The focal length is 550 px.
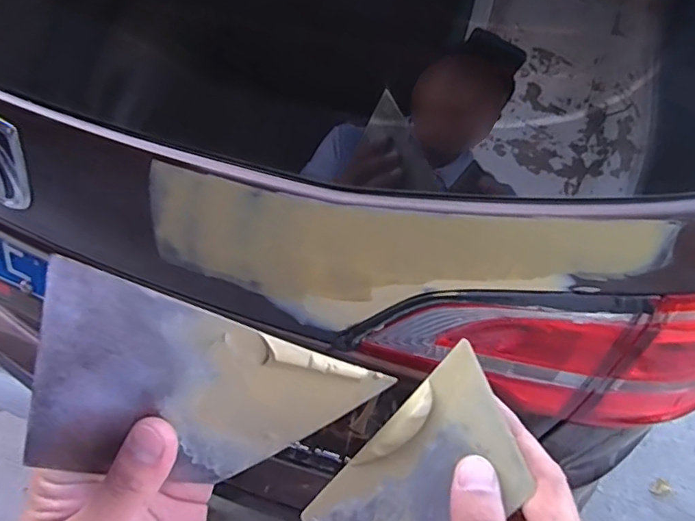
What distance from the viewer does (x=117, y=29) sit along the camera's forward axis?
1.182 metres

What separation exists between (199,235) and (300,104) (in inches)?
39.81

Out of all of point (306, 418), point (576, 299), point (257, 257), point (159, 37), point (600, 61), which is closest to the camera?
point (306, 418)

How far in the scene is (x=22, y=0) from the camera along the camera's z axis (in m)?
1.041

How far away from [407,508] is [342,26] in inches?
51.30

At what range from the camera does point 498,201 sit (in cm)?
43.7

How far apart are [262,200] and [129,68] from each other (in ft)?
3.154

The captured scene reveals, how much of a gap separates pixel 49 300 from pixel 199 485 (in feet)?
0.530

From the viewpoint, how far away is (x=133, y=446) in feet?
0.794

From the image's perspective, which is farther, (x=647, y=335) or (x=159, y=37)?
(x=159, y=37)

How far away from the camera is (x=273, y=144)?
4.960 feet

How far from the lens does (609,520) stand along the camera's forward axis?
142.0cm

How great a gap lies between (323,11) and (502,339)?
1085 mm

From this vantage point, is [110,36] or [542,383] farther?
[110,36]

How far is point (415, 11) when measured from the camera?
1330mm

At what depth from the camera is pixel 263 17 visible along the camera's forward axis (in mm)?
1319

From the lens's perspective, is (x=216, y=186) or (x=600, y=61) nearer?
(x=216, y=186)

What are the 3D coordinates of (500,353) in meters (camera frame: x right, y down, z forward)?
(0.153, 0.093, 0.531)

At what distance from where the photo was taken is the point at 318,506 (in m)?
0.308

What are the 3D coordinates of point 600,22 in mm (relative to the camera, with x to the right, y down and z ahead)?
(485, -451, 1017)

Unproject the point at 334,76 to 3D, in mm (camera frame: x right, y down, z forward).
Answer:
(-29, -482, 1443)

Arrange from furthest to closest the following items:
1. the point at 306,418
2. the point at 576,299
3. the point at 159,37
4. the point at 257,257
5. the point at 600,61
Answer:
1. the point at 159,37
2. the point at 600,61
3. the point at 257,257
4. the point at 576,299
5. the point at 306,418

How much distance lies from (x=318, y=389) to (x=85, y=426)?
0.340ft
